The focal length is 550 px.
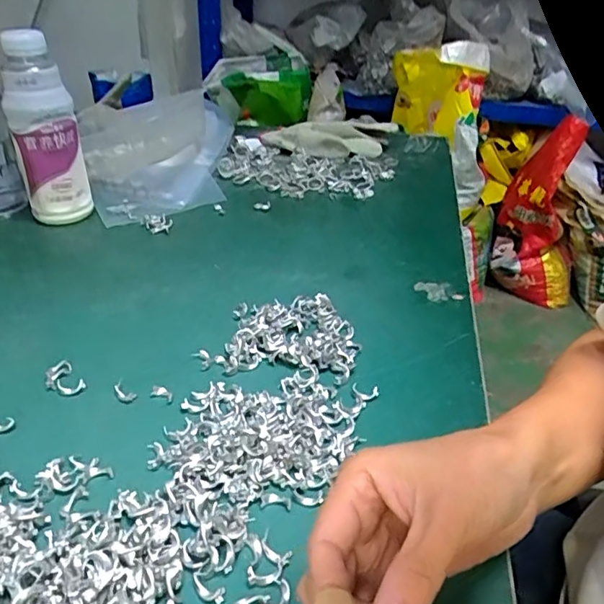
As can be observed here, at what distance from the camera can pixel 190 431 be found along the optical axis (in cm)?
37.2

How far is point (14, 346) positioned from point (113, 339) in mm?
80

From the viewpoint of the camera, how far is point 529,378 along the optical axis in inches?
61.97

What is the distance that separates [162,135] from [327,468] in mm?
561

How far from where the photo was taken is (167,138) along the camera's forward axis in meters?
0.750

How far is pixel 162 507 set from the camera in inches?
12.55

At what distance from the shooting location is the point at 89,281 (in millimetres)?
535

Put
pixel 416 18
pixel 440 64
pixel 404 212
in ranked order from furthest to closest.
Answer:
pixel 416 18
pixel 440 64
pixel 404 212

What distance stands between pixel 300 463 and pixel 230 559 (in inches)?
2.92

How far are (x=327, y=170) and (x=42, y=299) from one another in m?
0.426

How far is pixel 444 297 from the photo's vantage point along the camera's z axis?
0.522m

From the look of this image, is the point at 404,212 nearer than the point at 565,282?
Yes

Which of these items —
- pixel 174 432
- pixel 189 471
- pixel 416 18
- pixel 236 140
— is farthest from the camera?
pixel 416 18

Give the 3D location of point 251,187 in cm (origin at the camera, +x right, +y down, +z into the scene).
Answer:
(-6.9, -15.5, 74.2)

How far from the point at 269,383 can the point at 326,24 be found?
1.735 m

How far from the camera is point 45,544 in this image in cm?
30.4

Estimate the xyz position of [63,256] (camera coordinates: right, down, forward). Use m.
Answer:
(-0.253, -0.048, 0.581)

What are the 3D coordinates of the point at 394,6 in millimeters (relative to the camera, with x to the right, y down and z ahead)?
(301, -962, 1786)

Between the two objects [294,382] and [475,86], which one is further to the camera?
[475,86]

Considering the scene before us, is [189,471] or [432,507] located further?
[189,471]

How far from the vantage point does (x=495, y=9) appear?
1666 millimetres

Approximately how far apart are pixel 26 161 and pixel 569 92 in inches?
64.32

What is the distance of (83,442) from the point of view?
14.42 inches
